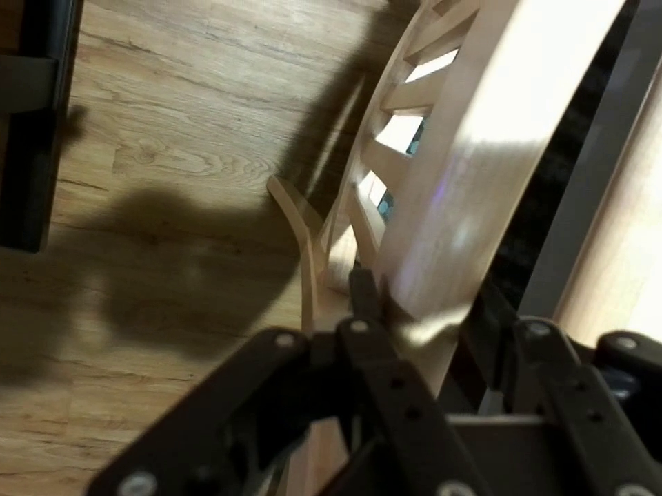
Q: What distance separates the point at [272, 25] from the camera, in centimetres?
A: 94
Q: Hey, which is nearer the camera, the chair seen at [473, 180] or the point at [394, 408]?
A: point at [394, 408]
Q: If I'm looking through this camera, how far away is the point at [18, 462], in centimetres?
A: 113
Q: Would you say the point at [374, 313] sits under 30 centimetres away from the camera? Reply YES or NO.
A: YES
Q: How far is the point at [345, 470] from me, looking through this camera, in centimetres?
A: 9
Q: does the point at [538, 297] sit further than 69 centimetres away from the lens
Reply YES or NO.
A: NO
